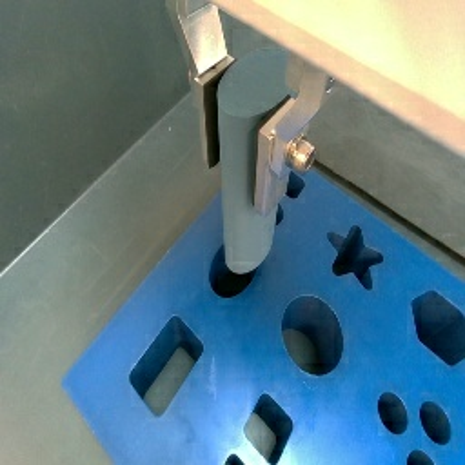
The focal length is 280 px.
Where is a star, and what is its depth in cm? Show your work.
Pixel: (356, 258)
Edge pixels: (333, 244), (376, 263)
Span in pixels = √((376 - 333)² + (263 - 244)²) = 47 px
Physical span ≈ 3.7 cm
Depth = focal length × physical span / span in pixels = 280 × 3.7 / 47 = 22.0 cm
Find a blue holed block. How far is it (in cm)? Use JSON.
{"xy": [333, 360], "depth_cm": 20.7}
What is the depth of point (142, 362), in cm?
18.6
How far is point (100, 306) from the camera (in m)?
0.246
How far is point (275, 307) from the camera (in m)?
0.203
